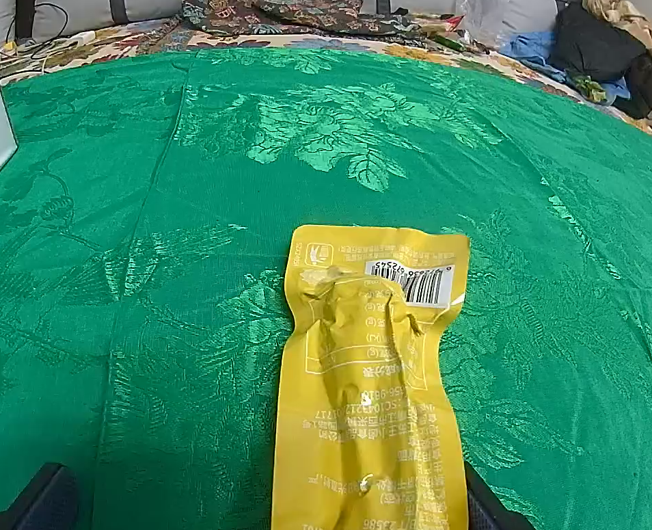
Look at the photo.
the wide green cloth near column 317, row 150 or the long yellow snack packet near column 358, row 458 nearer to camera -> long yellow snack packet
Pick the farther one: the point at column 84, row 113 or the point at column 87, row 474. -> point at column 84, row 113
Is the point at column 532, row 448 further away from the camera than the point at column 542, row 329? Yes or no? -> no
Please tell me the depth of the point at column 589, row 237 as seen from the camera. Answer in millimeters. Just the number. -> 225
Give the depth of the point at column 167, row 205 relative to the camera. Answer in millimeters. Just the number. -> 188
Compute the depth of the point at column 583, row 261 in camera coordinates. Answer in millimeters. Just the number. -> 205
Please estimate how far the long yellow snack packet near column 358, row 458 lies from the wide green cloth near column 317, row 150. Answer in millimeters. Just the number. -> 185
